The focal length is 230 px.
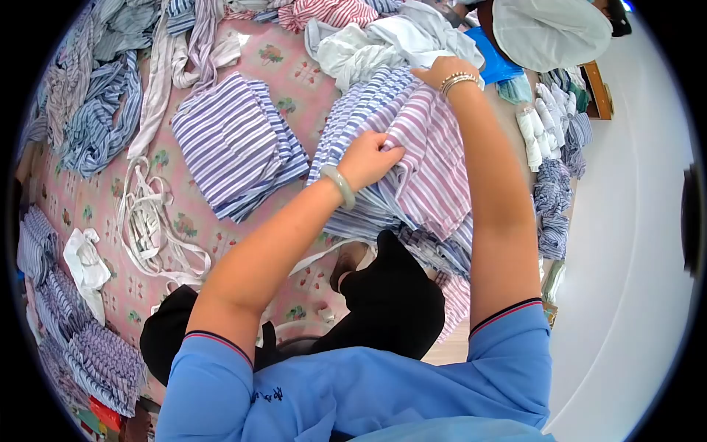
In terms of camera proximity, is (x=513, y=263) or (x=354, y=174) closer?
(x=513, y=263)

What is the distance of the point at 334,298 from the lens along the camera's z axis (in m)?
0.738

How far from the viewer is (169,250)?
20.01 inches

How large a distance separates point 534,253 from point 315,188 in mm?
277

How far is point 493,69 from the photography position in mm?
651

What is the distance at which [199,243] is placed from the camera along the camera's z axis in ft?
1.791

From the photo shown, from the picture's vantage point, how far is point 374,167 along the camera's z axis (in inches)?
11.37

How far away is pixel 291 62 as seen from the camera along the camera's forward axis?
21.64 inches

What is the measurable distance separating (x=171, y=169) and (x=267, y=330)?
0.523 metres

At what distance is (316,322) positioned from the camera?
70.7 centimetres

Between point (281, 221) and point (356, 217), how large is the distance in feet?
1.263

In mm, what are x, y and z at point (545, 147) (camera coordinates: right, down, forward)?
(1288, -502, 1069)

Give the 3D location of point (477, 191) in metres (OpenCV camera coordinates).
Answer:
(0.160, -0.039, 0.265)

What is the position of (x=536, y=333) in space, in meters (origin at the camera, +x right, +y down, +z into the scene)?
(0.186, 0.116, 0.155)

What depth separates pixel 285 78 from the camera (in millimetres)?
554

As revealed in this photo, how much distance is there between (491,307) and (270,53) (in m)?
0.810

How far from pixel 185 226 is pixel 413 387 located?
67.9 cm

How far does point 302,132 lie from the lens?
609 mm

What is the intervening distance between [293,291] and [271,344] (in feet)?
0.871
